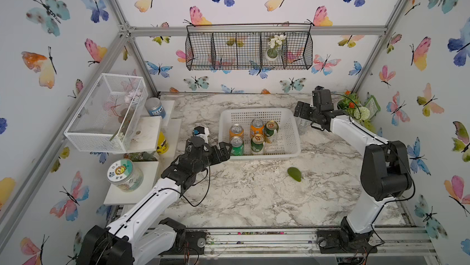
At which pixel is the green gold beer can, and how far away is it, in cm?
(257, 140), 89.3 cm
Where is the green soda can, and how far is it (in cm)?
(237, 147), 88.0 cm
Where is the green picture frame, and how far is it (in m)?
(374, 107), 1.091 m
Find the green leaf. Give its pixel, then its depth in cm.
(294, 172), 91.9 cm
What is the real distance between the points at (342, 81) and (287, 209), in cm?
78.0
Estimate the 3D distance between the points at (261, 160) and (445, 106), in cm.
69.1
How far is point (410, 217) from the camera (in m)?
0.86
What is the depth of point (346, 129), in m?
0.61
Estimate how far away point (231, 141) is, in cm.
89.4
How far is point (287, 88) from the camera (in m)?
1.22
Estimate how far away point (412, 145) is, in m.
0.84
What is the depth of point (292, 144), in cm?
94.5
